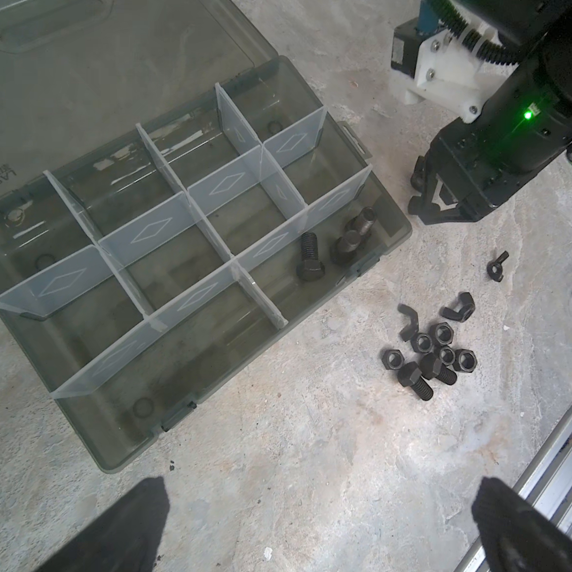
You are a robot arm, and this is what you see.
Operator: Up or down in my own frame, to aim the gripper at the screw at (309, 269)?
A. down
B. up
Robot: A. down
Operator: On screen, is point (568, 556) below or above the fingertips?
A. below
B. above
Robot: A. below
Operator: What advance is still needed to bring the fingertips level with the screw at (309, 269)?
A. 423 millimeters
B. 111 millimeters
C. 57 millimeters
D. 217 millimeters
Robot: D. 217 millimeters
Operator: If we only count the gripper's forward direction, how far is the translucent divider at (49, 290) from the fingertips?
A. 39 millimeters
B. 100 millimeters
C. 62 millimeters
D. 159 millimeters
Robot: D. 159 millimeters
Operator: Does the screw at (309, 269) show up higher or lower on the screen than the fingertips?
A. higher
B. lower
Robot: A. higher
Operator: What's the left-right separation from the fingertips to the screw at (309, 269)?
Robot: 13 millimeters to the left
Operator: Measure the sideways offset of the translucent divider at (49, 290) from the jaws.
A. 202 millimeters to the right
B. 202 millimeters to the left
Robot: B. 202 millimeters to the left
